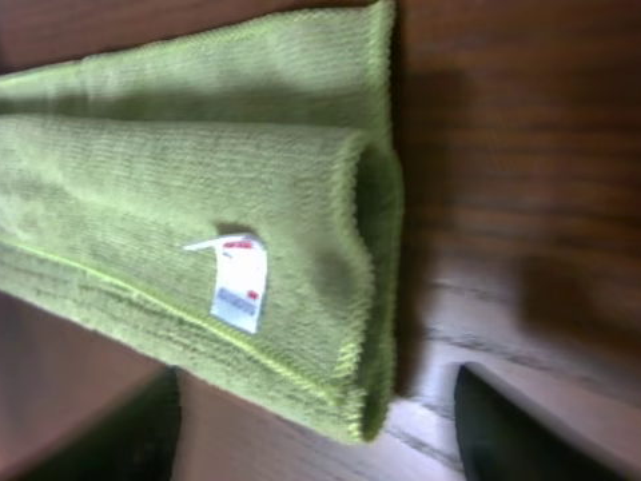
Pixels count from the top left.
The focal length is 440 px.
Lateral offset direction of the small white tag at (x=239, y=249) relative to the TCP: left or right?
left

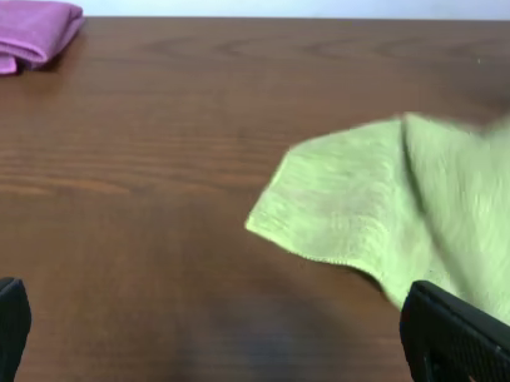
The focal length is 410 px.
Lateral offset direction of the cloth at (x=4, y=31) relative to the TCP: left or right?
left

